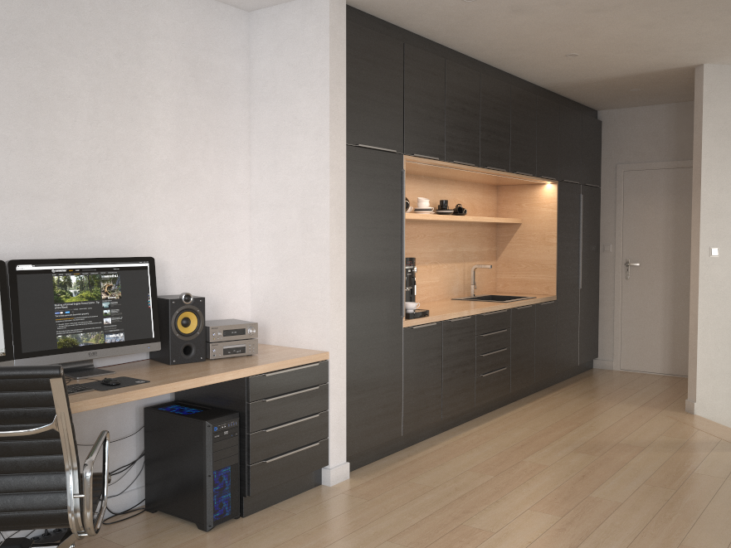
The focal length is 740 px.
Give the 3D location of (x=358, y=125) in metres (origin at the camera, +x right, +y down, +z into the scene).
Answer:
(-0.04, -0.85, 4.21)

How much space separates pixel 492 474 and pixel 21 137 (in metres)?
3.06

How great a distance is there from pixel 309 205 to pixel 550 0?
1766mm

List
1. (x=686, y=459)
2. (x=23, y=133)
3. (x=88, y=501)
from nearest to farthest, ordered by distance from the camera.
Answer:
(x=88, y=501), (x=23, y=133), (x=686, y=459)

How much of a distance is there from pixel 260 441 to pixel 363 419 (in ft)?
2.89

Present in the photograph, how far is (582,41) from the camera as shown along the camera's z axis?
5.00 m

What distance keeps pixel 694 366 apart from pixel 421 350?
240 cm

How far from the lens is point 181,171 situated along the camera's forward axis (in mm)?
3922

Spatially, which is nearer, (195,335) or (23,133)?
(23,133)

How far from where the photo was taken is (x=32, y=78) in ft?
10.6

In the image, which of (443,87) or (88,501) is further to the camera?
(443,87)

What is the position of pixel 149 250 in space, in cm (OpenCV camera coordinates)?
(-111, -12, 377)

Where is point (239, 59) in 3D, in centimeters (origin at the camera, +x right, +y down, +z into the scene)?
(-73, -125, 425)

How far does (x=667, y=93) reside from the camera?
6.79 m

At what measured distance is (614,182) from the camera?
7.64 m

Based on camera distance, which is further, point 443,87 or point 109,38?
point 443,87

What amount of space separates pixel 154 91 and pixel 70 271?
108cm

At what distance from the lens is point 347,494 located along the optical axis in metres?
3.95

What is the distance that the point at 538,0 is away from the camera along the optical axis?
4.12m

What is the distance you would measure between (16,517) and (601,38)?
4403 millimetres

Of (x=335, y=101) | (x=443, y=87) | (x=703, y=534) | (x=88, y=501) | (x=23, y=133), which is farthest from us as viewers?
(x=443, y=87)

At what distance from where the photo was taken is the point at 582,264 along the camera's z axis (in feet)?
24.0

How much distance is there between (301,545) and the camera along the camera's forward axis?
3.29 metres
